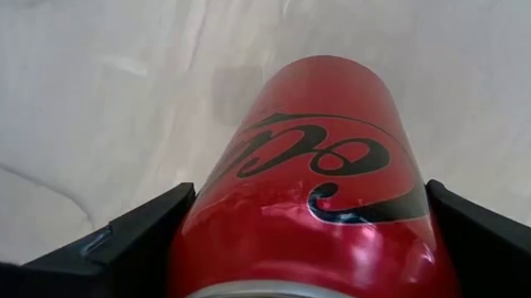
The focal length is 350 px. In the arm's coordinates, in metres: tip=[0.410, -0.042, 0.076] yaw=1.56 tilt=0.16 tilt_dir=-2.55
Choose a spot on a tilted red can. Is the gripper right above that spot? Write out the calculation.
Tilted red can: at (315, 199)
Where the gripper would land: (291, 198)
Gap right in the image ~ 0.005 m
Gap up in the image ~ 0.017 m
Image right, in the arm's axes = (cos(yaw), sin(yaw)) = (cos(1.56), sin(1.56)) = (0.011, 1.000)
Image up, in the arm's axes = (-sin(yaw), cos(yaw)) = (-1.000, 0.011)
Move = gap right * image right + gap up * image up = 0.005 * (0.011, 1.000) + 0.017 * (-1.000, 0.011) = (-0.017, 0.005) m
New position = tip + move = (0.410, -0.042) + (-0.017, 0.005) = (0.393, -0.037) m
Length of the move = sqrt((-0.017)**2 + 0.005**2) = 0.018 m
Lined up (within 0.02 m)? 0.018 < 0.02, so yes
